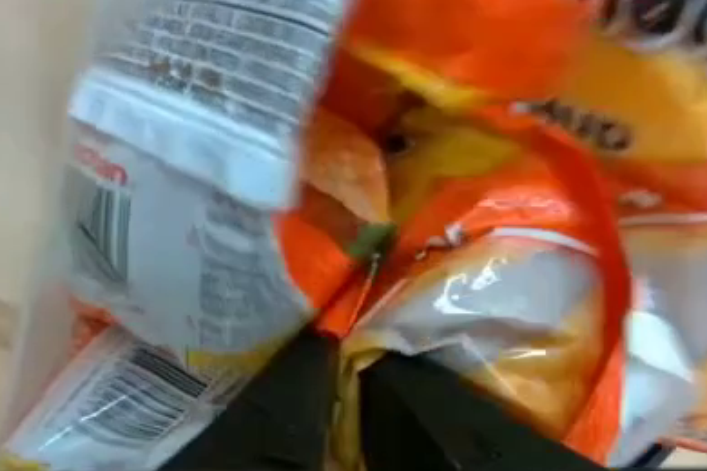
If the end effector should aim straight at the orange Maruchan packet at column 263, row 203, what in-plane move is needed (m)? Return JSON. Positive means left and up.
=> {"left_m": 0.015, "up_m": 0.033}
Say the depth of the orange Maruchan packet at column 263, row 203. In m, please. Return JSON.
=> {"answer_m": 0.085}
